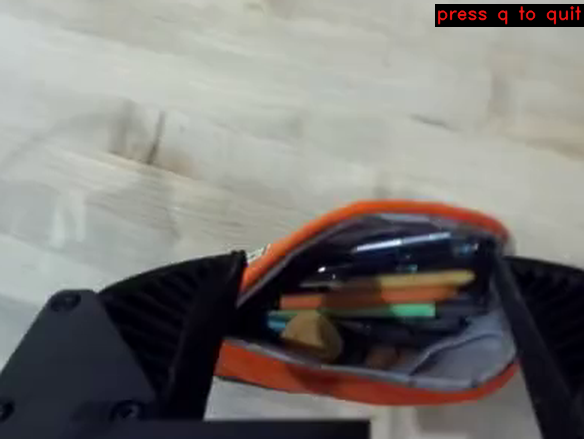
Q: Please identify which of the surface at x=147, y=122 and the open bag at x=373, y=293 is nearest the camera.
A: Comparing the surface at x=147, y=122 and the open bag at x=373, y=293, the smaller distance from the camera belongs to the open bag at x=373, y=293.
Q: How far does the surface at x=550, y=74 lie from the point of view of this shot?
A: The surface at x=550, y=74 appears at a camera distance of 368mm.
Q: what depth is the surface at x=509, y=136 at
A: The estimated depth of the surface at x=509, y=136 from the camera is 373mm.
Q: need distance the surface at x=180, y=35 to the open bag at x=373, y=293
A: The distance from the surface at x=180, y=35 to the open bag at x=373, y=293 is 272mm.
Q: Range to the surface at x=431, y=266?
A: In camera coordinates, the surface at x=431, y=266 has a depth of 352mm.
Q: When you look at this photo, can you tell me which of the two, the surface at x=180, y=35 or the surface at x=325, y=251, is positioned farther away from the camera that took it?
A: Measured from the camera, the farther of the surface at x=180, y=35 and the surface at x=325, y=251 is the surface at x=180, y=35.
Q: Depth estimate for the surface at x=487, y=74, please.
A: In camera coordinates, the surface at x=487, y=74 has a depth of 383mm.
